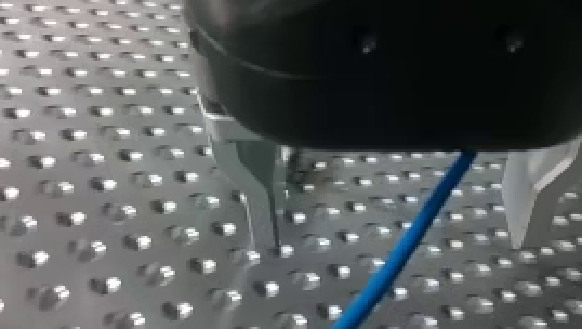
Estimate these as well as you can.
### Please tell me the depth of the surface at (18, 187) as seen from the camera.
(a) 0.817 m
(b) 1.646 m
(c) 0.405 m
(d) 0.201 m
(d)

### If you measured straight from the surface at (451, 284) to the surface at (336, 237) with a ruler, what would you get?
(a) 0.043 m
(b) 0.022 m
(a)

### What's the z-distance of the surface at (109, 169) from the camera?
(a) 0.221 m
(b) 0.390 m
(a)

### What's the z-distance of the surface at (336, 237) from the camera?
(a) 0.226 m
(b) 0.639 m
(c) 0.380 m
(d) 0.134 m
(a)

